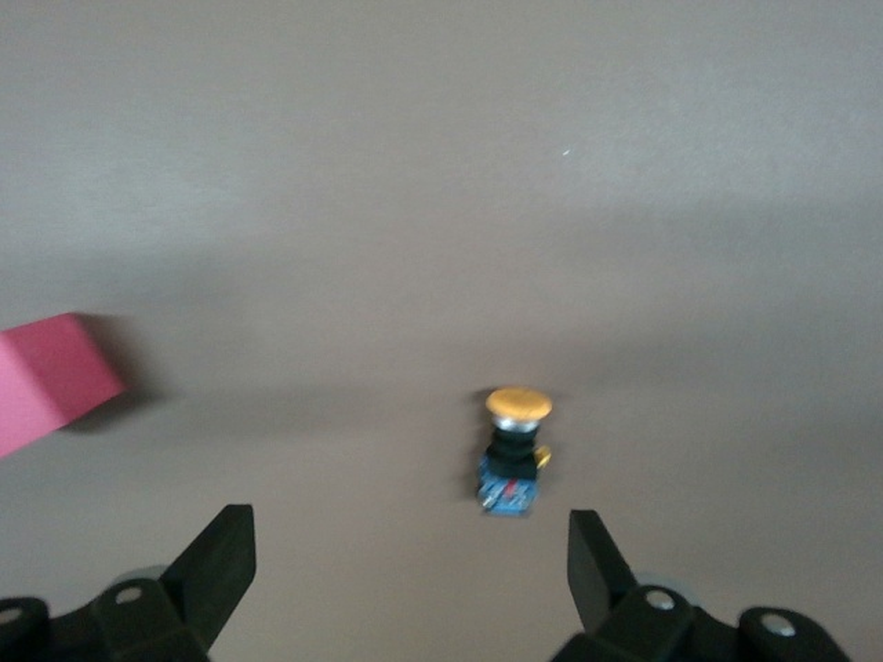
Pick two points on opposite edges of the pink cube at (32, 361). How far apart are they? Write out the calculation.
True size ≈ 6.0 cm
Edges: (15, 327), (65, 425)
Apparent size = √((65 - 15)² + (425 - 327)²) = 110 px
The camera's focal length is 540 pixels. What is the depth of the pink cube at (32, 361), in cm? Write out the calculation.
Depth = focal length · true size / apparent size = 540 · 6.0 / 110 = 29.5 cm
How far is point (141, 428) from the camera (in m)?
0.350
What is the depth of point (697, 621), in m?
0.102
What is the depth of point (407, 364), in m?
0.346
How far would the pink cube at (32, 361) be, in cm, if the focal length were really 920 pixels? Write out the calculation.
Depth = focal length · true size / apparent size = 920 · 6.0 / 110 = 50.2 cm
